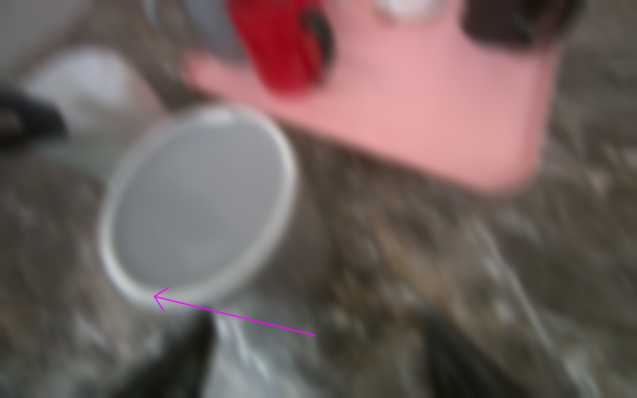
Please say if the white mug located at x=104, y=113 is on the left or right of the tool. Confirmed: left.
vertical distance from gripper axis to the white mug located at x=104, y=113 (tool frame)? The white mug located at x=104, y=113 is 0.067 meters up.
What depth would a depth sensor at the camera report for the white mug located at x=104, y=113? Approximately 0.160 meters.
